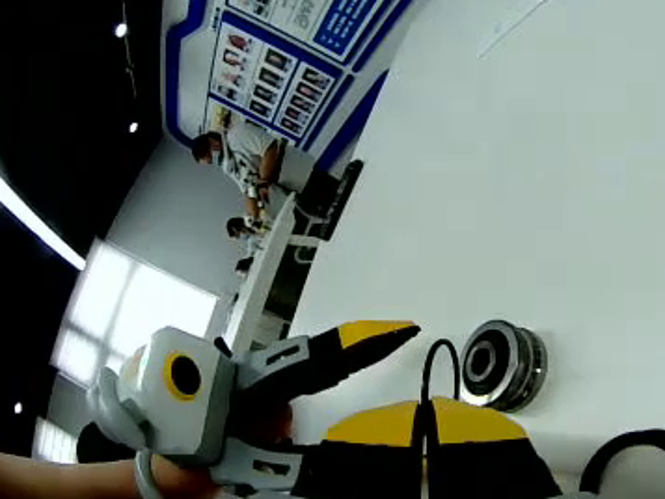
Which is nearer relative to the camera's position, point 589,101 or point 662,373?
point 662,373

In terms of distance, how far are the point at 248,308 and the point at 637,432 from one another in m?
2.031

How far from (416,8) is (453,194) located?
2.305 m

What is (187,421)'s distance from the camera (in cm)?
19.1

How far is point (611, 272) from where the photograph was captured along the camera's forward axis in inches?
5.19

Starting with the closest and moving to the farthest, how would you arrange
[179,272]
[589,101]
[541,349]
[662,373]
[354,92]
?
[662,373] → [541,349] → [589,101] → [354,92] → [179,272]

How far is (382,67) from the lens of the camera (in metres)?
2.645

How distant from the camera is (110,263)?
429.3 centimetres

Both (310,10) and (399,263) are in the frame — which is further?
(310,10)

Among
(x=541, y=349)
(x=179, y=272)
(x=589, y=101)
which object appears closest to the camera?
(x=541, y=349)

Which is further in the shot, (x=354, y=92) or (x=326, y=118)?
(x=326, y=118)

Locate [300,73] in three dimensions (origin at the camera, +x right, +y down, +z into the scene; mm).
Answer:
(-308, -1406, 2978)

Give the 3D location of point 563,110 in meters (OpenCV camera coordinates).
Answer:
(0.141, -0.086, 0.202)

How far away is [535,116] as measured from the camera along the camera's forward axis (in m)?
0.231

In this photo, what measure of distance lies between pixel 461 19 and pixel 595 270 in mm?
547

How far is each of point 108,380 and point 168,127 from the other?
4.995 m

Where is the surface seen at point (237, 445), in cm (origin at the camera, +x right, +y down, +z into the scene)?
(-6.2, 11.5, 21.0)

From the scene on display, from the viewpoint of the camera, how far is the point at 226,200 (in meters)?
4.779

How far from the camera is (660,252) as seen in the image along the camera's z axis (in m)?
0.111

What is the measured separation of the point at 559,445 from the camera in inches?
4.83

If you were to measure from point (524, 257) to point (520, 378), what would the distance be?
7.3cm

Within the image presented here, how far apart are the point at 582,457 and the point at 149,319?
4.824 m

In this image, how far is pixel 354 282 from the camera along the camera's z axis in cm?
45.0
